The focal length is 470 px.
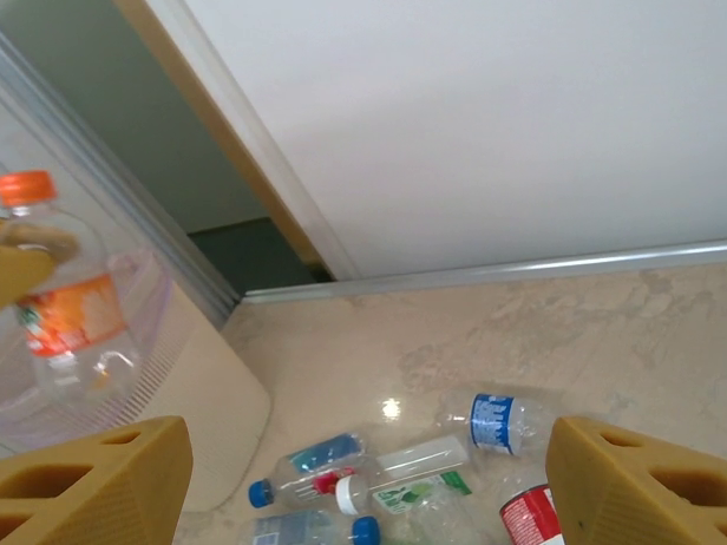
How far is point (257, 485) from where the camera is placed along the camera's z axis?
576mm

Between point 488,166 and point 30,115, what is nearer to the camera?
point 488,166

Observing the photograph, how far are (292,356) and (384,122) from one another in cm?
41.4

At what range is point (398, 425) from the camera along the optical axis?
1.961 ft

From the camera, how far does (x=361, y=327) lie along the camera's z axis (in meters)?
0.769

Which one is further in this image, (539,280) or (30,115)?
(30,115)

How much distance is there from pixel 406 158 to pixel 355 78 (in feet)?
0.464

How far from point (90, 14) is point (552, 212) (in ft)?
7.153

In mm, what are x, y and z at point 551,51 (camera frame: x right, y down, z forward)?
(221, -259, 539)

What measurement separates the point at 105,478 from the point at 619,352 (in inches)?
22.49

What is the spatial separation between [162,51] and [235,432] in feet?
1.945

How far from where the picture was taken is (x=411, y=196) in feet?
2.525

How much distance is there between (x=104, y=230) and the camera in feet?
2.778

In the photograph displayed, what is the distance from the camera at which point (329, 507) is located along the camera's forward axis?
525 millimetres

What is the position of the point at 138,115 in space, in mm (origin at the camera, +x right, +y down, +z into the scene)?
(-1121, -786, 2304)

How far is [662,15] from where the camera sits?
479mm

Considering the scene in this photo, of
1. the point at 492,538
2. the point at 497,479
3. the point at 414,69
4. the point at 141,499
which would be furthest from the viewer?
the point at 414,69

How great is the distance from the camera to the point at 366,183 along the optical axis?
30.92 inches

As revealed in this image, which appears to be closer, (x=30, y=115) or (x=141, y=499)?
(x=141, y=499)

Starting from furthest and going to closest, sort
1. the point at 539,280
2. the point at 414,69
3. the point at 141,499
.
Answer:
the point at 539,280 > the point at 414,69 > the point at 141,499

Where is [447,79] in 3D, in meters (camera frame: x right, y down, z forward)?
(0.111, -0.253, 0.606)

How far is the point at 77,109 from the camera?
0.804m

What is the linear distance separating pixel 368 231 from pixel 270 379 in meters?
0.316
